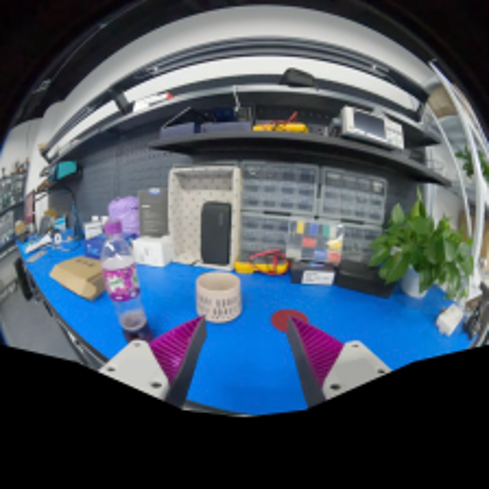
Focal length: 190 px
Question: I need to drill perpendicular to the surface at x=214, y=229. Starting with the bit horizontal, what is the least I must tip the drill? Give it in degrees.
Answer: approx. 1 degree

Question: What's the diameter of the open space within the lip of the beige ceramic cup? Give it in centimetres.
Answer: approx. 8.7 cm

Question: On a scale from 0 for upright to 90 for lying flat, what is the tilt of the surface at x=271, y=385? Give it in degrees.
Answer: approx. 90 degrees

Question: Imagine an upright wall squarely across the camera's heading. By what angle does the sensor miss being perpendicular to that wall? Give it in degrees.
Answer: approx. 73 degrees

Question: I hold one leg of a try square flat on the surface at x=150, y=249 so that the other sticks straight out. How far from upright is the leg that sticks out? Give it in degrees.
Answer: approx. 88 degrees

